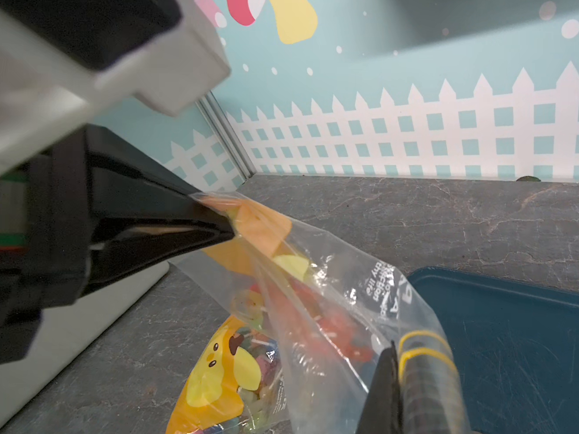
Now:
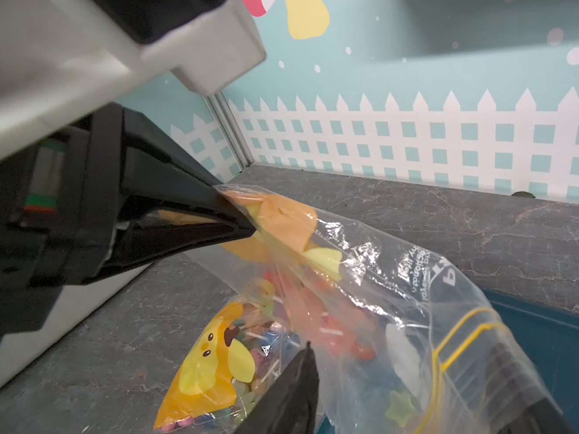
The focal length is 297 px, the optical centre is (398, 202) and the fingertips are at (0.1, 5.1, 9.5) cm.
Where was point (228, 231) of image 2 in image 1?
[209, 236]
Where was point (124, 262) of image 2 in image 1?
[104, 278]
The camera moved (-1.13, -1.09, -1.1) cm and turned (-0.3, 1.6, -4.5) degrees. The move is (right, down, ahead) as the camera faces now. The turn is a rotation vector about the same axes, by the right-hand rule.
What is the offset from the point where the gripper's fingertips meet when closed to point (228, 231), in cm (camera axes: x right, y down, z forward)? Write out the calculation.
Same point in image 1: (209, 236)
Lens distortion: small
Corrected for the turn = (209, 236) rotated by (0.3, -1.6, 4.5) degrees = (195, 220)
Parallax in x = 195 - 228 = -33 px
Pixels from centre = 195 - 398 = -203 px
Depth = (focal length * move right - pixels from centre * move ahead) / parallax = (297 * (-1.13) - (-203) * (-1.1)) / (-33) = (-335.61 - 223.3) / (-33) = -558.91 / (-33) = 16.9 cm
Right of the camera ~ -9.7 cm
Down from the camera ~ 1.5 cm
Offset = (right, down, depth) - fingertips = (-9.7, 1.5, 16.9) - (0.1, 5.1, 9.5) = (-9.8, -3.6, 7.4) cm
Is that point where the fingertips would close? no
